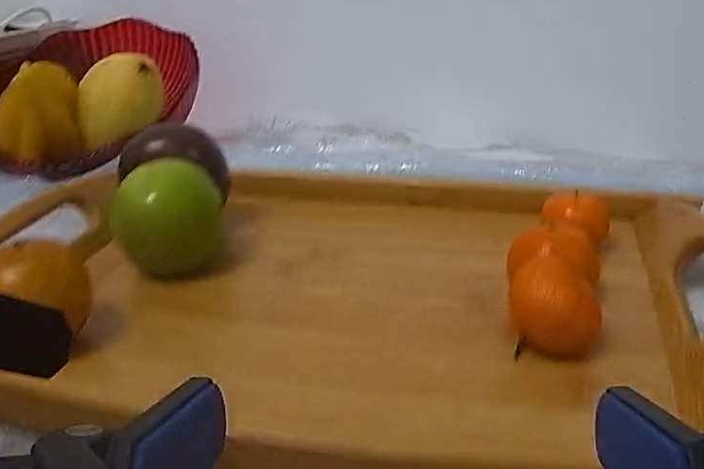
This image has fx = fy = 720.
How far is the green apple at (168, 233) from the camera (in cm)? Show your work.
True size ≈ 5.9 cm
Edges: (156, 159), (176, 275)
Size in the image = √((176 − 156)² + (275 − 159)²) = 118 px
Depth = focal length × true size / size in the image = 720 × 5.9 / 118 = 36.0 cm
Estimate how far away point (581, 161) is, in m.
0.65
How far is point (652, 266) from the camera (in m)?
0.36
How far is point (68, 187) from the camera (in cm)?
39.5
